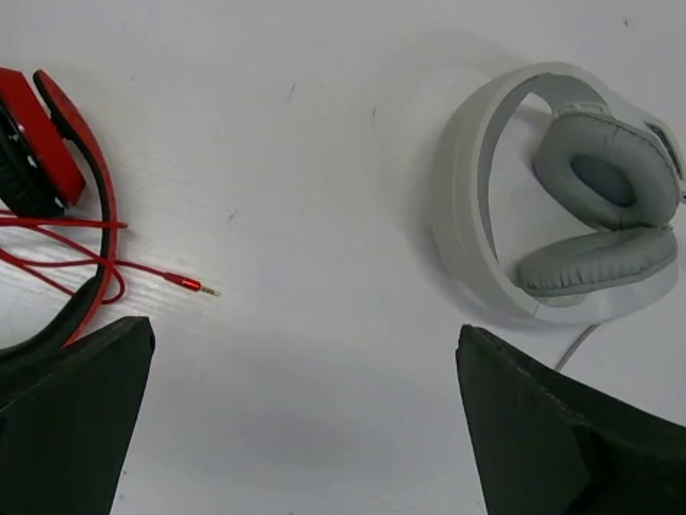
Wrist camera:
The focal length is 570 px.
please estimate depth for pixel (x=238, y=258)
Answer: 15.6 in
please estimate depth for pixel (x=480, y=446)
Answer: 5.0 in
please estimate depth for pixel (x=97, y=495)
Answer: 4.4 in
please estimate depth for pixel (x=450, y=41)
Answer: 18.2 in
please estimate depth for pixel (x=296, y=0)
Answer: 16.8 in
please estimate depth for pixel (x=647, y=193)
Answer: 16.2 in
